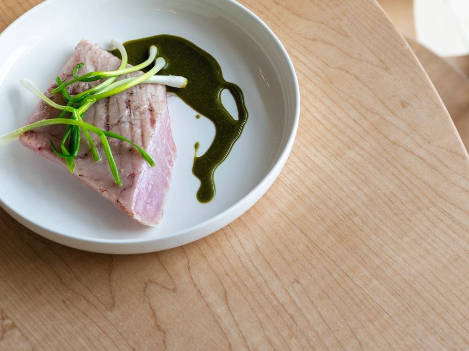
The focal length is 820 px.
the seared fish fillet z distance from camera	0.478 m
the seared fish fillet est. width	0.068 m
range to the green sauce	0.503 m
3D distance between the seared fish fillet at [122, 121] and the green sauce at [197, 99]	0.052 m
